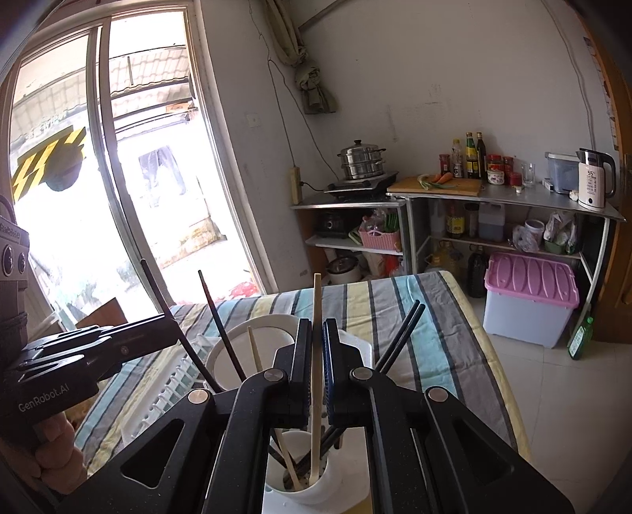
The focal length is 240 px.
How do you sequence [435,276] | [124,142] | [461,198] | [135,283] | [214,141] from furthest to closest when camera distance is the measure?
[124,142]
[214,141]
[135,283]
[461,198]
[435,276]

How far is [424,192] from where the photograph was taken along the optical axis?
94.4cm

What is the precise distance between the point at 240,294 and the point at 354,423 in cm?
211.2

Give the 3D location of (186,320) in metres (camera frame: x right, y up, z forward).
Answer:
(-0.327, -0.139, 0.551)

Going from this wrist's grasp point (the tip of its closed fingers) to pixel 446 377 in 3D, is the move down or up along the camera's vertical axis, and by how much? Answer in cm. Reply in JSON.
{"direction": "down", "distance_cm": 11.2}

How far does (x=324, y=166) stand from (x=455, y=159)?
897 millimetres

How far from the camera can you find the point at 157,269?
106.5cm

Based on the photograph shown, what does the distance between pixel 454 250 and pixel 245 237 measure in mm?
1281

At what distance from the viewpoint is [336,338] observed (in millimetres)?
103

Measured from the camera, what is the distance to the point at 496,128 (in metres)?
0.880

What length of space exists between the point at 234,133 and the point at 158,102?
211.1 cm

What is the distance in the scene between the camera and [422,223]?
1207 mm

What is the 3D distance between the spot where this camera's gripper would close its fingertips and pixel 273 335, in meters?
0.213

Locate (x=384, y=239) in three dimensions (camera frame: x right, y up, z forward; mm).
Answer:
(359, 136, 1210)

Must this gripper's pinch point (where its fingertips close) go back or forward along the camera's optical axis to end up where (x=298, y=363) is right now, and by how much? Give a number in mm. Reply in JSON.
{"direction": "back", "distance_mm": 43}

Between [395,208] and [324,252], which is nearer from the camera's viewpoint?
[395,208]

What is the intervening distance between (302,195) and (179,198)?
193.4 cm

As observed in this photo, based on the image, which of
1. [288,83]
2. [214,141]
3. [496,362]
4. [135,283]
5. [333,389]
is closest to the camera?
[333,389]

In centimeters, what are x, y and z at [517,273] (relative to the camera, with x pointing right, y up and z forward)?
(100.2, -4.1, 88.6)

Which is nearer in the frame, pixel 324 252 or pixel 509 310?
pixel 509 310

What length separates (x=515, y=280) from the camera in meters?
0.855

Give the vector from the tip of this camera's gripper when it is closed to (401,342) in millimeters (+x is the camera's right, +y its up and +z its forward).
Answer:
(56, -14, 18)

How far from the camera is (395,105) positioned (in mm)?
1209

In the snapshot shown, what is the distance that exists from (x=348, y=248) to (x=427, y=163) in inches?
28.60

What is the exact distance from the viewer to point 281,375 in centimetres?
7.8

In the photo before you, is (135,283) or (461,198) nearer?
(461,198)

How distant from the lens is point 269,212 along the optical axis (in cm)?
141.3
